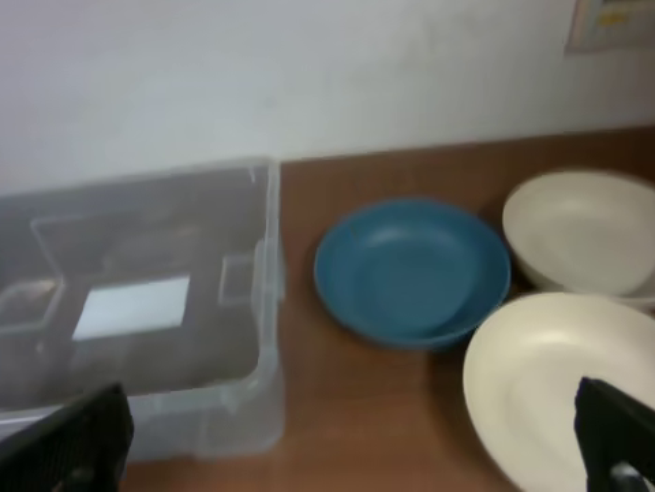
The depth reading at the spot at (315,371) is 44 centimeters.
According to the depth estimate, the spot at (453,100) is 65 centimeters from the camera.
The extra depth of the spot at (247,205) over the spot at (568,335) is 10 centimeters.
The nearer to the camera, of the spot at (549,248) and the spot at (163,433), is the spot at (163,433).
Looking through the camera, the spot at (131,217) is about 51 centimeters away.
